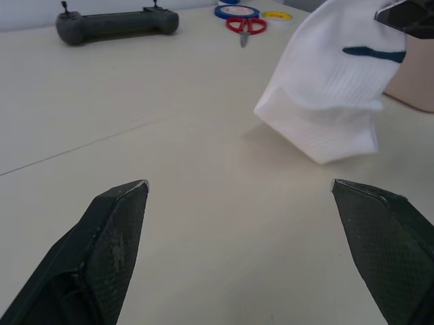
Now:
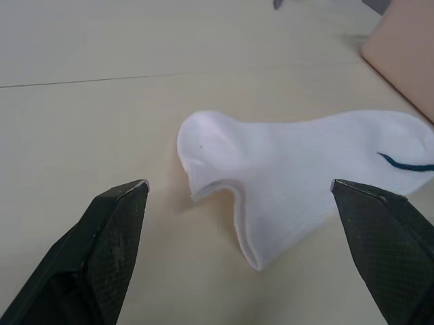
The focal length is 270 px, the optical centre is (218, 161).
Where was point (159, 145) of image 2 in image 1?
[177, 155]
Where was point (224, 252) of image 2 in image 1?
[228, 202]
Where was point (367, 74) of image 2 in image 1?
hidden
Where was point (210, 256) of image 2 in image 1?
[219, 205]
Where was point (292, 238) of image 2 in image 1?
[271, 187]
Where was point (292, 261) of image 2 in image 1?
[272, 199]
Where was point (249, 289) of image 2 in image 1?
[245, 216]
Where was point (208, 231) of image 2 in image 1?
[216, 193]
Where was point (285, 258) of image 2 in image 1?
[267, 199]
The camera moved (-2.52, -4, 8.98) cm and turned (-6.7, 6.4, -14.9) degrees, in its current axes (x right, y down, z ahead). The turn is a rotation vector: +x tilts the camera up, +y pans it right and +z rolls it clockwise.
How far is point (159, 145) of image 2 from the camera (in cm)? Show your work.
Same point in image 1: (177, 155)
Lens distortion: small
With the camera's turn undone = (177, 155) rotated by (6.7, -6.4, 14.9) degrees = (152, 108)
Disparity in y = 108 − 145 = -37 px
Pixels from centre = 108 − 161 = -53 px
Depth = (focal length × move down − pixels from centre × move ahead) ÷ disparity = (270 × (-4) − (-53) × 8.98) ÷ (-37) = (-1080 − (-475.94)) ÷ (-37) = -604.06 ÷ (-37) = 16.3 cm
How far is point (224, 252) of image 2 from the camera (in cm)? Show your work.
Same point in image 1: (228, 202)
Lens distortion: small
With the camera's turn undone = (228, 202) rotated by (6.7, -6.4, 14.9) degrees = (191, 168)
Disparity in y = 168 − 252 = -84 px
Pixels from centre = 168 − 161 = 7 px
Depth = (focal length × move down − pixels from centre × move ahead) ÷ disparity = (270 × (-4) − 7 × 8.98) ÷ (-84) = (-1080 − 62.86) ÷ (-84) = -1142.86 ÷ (-84) = 13.6 cm
